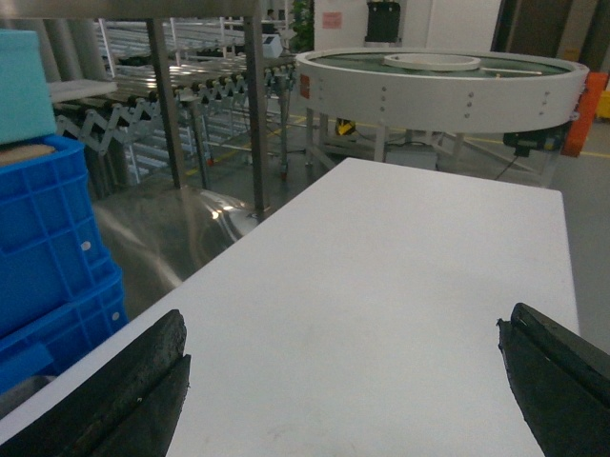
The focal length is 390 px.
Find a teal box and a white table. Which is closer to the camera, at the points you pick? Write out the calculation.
Teal box: at (24, 86), depth: about 39.1 cm
White table: at (400, 276), depth: about 55.0 cm
Comparison: 39.1 < 55.0
Closer: teal box
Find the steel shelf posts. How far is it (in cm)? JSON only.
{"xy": [255, 106], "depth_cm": 114.1}
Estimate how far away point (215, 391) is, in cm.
38.0
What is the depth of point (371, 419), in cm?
35.1
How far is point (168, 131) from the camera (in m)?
1.36
